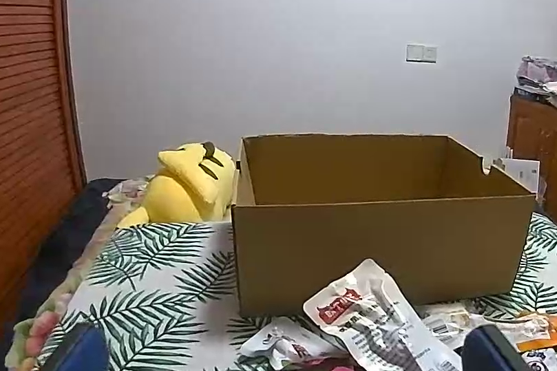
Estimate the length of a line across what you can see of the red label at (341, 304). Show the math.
Actual span ≈ 3.7 cm
Edges: (320, 319), (358, 293)
Apparent span = √((358 - 320)² + (319 - 293)²) = 46 px
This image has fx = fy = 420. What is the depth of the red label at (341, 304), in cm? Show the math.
Distance from the camera = focal length × actual span / apparent span = 420 × 3.7 / 46 = 33.8 cm
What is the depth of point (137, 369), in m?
0.339
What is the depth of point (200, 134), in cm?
222.6
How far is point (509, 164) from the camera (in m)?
2.099
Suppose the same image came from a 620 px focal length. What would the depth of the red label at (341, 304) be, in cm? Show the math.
Distance from the camera = focal length × actual span / apparent span = 620 × 3.7 / 46 = 49.9 cm
